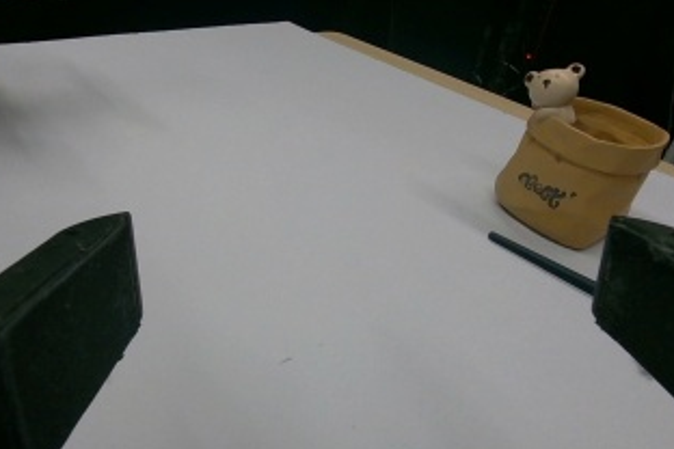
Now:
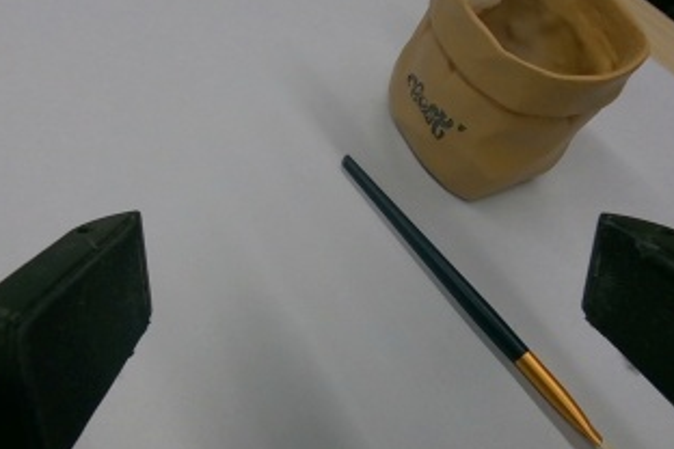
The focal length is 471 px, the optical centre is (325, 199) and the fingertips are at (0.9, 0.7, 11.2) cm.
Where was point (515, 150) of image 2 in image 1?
[611, 202]
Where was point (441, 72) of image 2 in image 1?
[550, 165]
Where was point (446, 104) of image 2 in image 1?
[558, 183]
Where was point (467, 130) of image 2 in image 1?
[577, 195]
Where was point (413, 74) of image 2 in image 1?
[525, 172]
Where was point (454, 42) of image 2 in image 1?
[559, 142]
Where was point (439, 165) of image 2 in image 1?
[557, 227]
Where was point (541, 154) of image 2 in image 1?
[623, 205]
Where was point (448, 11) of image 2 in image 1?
[549, 127]
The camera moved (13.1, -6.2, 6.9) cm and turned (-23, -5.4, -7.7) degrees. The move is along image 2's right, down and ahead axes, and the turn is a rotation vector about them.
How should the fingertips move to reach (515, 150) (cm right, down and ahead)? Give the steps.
Match in image 1: (611, 202)
Lens distortion: small
Without the rotation = (611, 202) rotated by (23, 5.4, 7.7) degrees = (709, 46)
Parallax in x = 709 − 515 = 194 px
Pixels from centre = 709 − 325 = 384 px
Depth = (focal length × move right − pixels from centre × move ahead) / parallax = (471 × 13.1 − 384 × 6.9) / 194 = (6170.1 − 2649.6) / 194 = 3520.5 / 194 = 18.1 cm
Right of the camera = (x − centre x) × depth / focal length = (515 − 325) × 18.1 / 471 = 7.3 cm
Down from the camera = (y − centre y) × depth / focal length = (150 − 199) × 18.1 / 471 = -1.9 cm
From the fingertips = (right, down, depth) − fingertips = (7.3, -1.9, 18.1) − (0.9, 0.7, 11.2) = (6.4, -2.6, 6.9) cm
Is that point where the fingertips would close? no
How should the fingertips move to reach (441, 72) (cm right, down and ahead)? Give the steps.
Match in image 1: (550, 165)
Lens distortion: small
Without the rotation = (550, 165) rotated by (23, 5.4, 7.7) degrees = (653, -8)
Parallax in x = 653 − 441 = 212 px
Pixels from centre = 653 − 325 = 328 px
Depth = (focal length × move right − pixels from centre × move ahead) / parallax = (471 × 13.1 − 328 × 6.9) / 212 = (6170.1 − 2263.2) / 212 = 3906.9 / 212 = 18.4 cm
Right of the camera = (x − centre x) × depth / focal length = (441 − 325) × 18.4 / 471 = 4.5 cm
Down from the camera = (y − centre y) × depth / focal length = (72 − 199) × 18.4 / 471 = -5.0 cm
From the fingertips = (right, down, depth) − fingertips = (4.5, -5.0, 18.4) − (0.9, 0.7, 11.2) = (3.6, -5.7, 7.2) cm
Is that point where the fingertips would close? no
